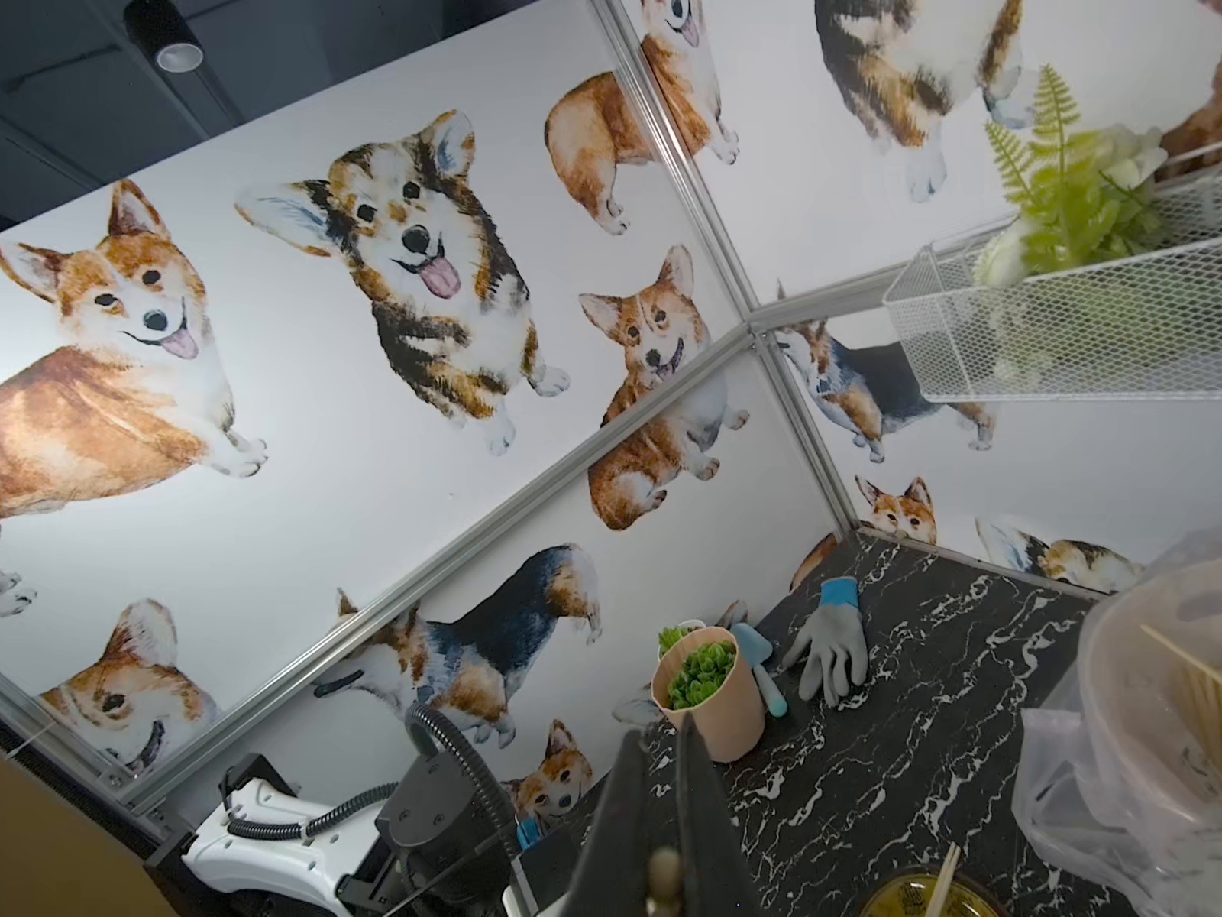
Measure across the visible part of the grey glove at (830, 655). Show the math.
Physical size ≈ 15.7 cm
Endpoints: (807, 700), (857, 607)
Apparent size = √((857 - 807)² + (700 - 607)²) = 106 px
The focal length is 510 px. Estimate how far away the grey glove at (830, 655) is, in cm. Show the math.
Depth = focal length × physical size / apparent size = 510 × 15.7 / 106 = 75.5 cm
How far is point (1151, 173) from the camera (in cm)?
35.2
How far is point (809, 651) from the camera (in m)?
0.797
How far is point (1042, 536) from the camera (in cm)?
68.0
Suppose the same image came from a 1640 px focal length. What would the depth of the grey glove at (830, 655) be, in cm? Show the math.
Depth = focal length × physical size / apparent size = 1640 × 15.7 / 106 = 242.9 cm
